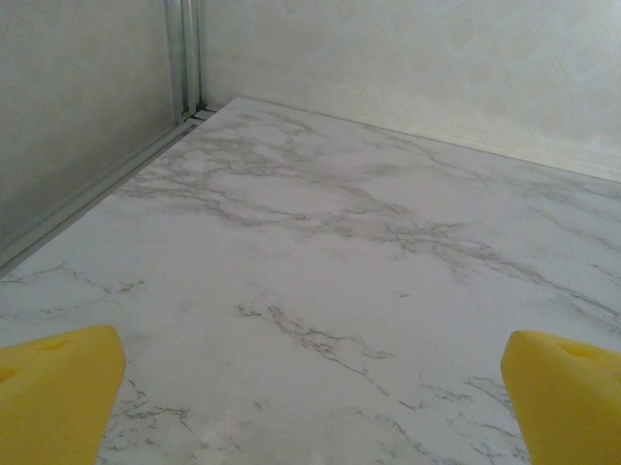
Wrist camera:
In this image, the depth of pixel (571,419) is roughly 71 millimeters.
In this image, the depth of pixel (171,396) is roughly 186 millimeters.
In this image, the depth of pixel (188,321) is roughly 222 millimeters.
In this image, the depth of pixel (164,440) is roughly 170 millimeters.
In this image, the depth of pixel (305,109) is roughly 497 millimeters.
